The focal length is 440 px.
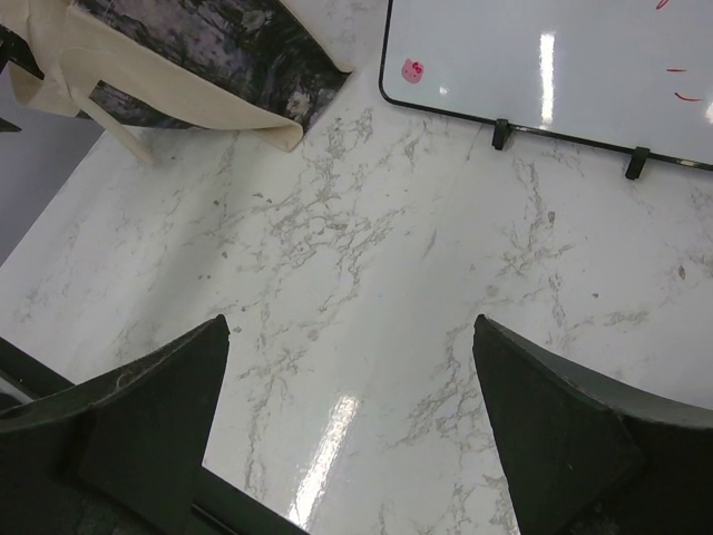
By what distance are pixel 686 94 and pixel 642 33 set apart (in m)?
0.071

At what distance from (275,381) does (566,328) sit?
0.297 meters

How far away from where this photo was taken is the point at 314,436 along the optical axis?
429 millimetres

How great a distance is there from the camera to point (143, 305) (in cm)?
54.7

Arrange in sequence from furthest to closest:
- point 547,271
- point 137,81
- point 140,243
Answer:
point 140,243 > point 137,81 > point 547,271

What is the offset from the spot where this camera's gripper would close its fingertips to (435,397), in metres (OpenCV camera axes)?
(0.079, 0.103, 0.268)

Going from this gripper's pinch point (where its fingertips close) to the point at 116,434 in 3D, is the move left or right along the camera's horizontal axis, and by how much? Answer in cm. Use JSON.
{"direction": "left", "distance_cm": 4.4}

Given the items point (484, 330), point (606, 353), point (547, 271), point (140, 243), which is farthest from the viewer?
point (140, 243)

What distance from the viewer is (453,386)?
41.7cm

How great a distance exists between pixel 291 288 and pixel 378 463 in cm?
21.1

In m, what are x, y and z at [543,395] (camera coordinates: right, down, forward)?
(0.040, 0.027, 0.092)

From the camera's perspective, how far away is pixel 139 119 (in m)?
0.545

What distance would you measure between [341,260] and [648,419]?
1.470 feet

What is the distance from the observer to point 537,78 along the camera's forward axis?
1.530 ft

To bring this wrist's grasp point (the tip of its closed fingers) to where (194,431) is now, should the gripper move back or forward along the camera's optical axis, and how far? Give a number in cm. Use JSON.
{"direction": "back", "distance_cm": 2.9}

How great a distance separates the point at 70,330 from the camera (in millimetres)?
560

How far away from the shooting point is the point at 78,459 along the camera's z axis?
0.237 feet

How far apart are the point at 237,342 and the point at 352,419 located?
16.0 centimetres

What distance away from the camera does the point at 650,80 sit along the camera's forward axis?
417 millimetres

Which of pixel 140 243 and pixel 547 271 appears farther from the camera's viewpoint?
pixel 140 243

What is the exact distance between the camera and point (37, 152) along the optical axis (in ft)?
2.243

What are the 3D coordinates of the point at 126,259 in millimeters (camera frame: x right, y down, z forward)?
(-309, -12, 587)

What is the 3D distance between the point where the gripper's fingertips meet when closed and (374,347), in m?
0.310

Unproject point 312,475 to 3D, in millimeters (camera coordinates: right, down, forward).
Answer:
(-40, 198, 415)

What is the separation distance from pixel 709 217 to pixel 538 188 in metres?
0.160

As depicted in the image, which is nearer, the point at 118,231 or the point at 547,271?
the point at 547,271

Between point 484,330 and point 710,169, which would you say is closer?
point 484,330
